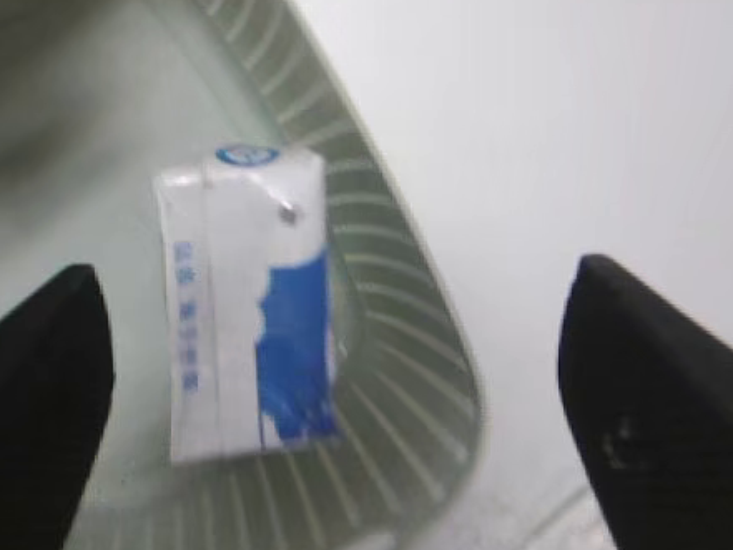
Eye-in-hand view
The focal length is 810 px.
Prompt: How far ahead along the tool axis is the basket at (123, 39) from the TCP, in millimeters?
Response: 198

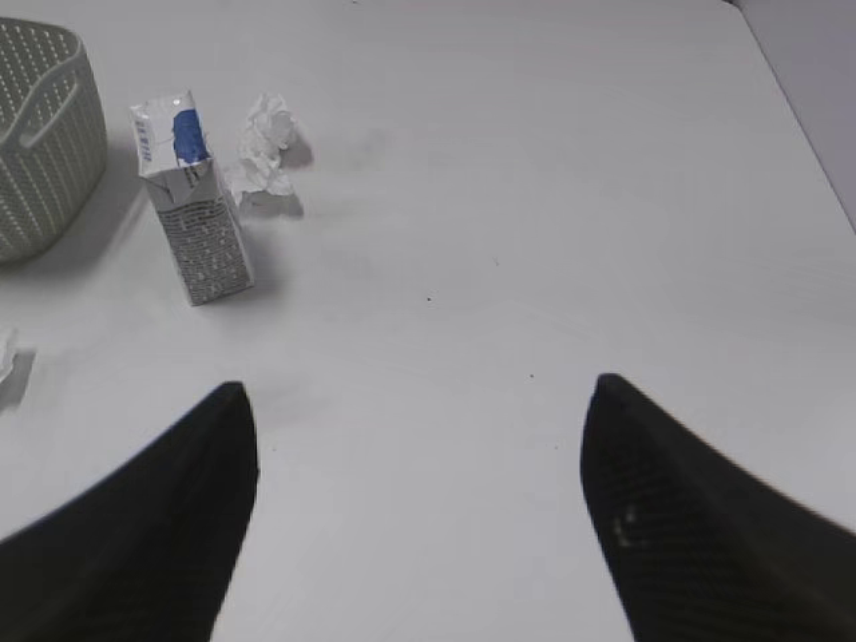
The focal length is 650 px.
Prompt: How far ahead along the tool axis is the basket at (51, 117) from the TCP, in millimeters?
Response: 303

